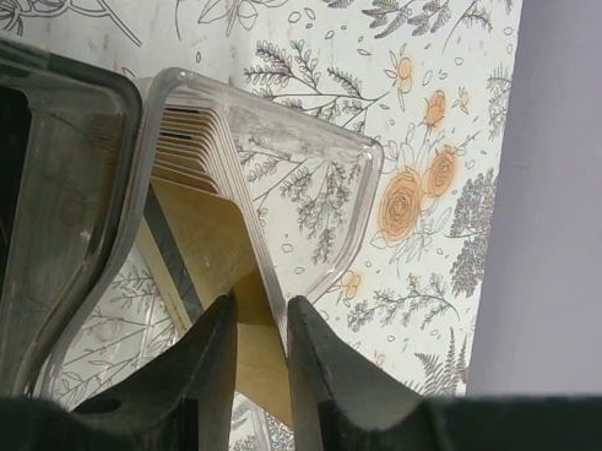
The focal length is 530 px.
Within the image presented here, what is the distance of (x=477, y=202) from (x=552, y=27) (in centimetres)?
11.6

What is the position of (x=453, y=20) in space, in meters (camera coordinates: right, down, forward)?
(0.079, -0.107, 0.285)

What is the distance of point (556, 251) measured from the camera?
373 millimetres

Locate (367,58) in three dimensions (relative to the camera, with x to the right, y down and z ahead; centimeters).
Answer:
(2.9, -7.5, 24.2)

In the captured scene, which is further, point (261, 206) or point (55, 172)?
point (261, 206)

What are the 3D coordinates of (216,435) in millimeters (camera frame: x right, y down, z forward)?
(-15, 37, 91)

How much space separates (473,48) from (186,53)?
7.56 inches

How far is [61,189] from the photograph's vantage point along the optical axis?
0.13 metres

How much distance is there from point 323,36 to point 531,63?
195 millimetres

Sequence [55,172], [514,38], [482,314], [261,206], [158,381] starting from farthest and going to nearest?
[482,314], [514,38], [261,206], [55,172], [158,381]

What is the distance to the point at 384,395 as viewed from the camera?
0.08 metres

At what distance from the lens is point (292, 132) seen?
214mm

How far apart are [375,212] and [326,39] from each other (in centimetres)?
9.3

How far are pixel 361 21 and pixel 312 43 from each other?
32 mm

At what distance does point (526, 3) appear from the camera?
13.46 inches

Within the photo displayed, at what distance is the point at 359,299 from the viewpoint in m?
0.28

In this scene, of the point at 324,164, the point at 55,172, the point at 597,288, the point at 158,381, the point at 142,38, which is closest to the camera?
the point at 158,381

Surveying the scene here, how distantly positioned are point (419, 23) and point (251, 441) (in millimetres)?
218

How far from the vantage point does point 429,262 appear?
1.080 feet

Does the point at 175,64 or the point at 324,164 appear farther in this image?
the point at 324,164

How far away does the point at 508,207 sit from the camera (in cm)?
38.5

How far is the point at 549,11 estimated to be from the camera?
0.34 metres
